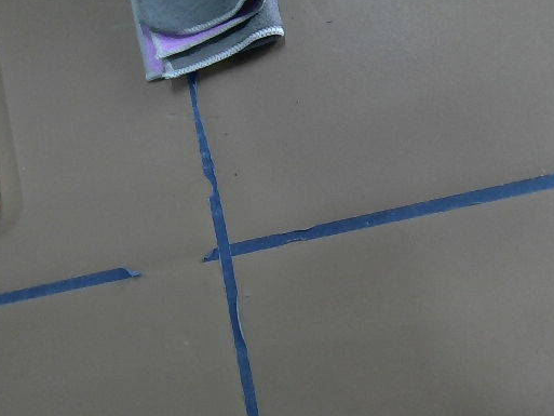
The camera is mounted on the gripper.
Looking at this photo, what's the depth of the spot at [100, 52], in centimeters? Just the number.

43.9

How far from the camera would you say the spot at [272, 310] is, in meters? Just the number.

0.384

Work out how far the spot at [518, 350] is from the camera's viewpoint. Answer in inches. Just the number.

13.2

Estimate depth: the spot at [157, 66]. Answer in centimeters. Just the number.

41.6

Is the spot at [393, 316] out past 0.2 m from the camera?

yep

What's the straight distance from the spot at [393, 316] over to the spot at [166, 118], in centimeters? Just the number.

24.0

